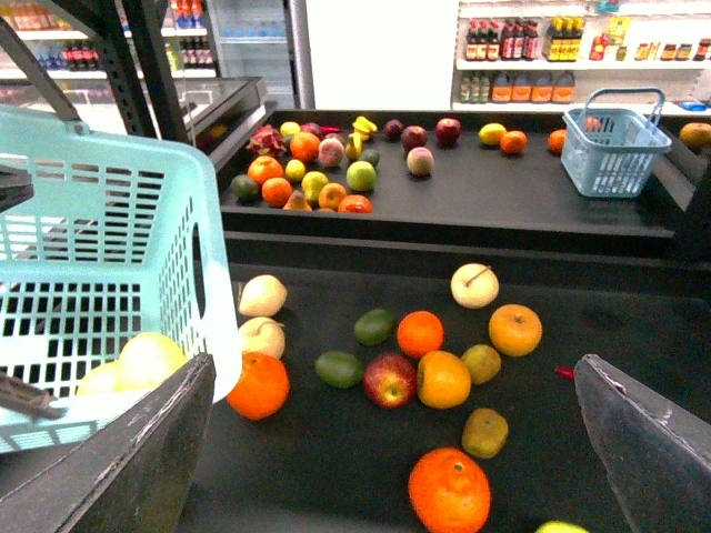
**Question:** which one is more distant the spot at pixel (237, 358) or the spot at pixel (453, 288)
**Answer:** spot at pixel (453, 288)

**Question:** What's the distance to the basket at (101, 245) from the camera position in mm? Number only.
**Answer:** 531

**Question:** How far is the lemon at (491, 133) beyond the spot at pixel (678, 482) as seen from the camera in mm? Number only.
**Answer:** 1648

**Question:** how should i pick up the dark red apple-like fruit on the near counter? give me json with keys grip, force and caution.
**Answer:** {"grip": "close the fingers around its widest part from opposite sides", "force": "gentle but firm", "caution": "it's close to other round fruit, so avoid knocking them and making them roll"}

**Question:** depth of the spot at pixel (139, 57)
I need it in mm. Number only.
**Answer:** 780

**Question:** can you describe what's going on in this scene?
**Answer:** it looks like a shop setup with loose fruit spread over dark counters and shelves of bottles and jars in the background. a big pale teal basket on the left holds some yellow fruit, and a smaller light blue one sits on the far counter. the gripper's two fingers reach in from the lower left and lower right.

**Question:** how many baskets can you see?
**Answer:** there are two baskets.

